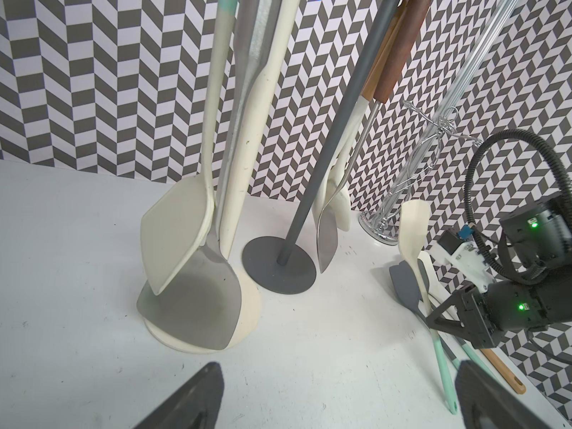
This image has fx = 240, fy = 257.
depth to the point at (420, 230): 34.8 cm.
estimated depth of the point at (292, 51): 48.2 cm.
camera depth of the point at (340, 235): 61.7 cm.
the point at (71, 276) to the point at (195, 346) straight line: 16.3 cm.
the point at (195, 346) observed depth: 29.2 cm.
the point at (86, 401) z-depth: 23.5 cm.
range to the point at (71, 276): 32.4 cm.
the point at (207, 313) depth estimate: 27.4 cm.
